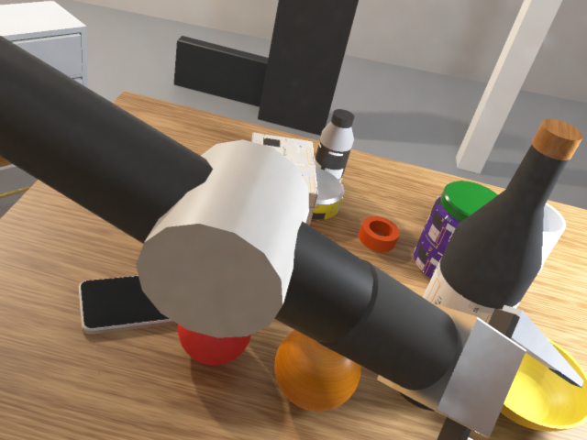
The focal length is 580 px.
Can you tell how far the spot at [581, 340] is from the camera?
Approximately 698 mm.
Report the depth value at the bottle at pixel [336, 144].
I'd estimate 797 mm.
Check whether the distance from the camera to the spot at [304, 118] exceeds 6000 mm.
no
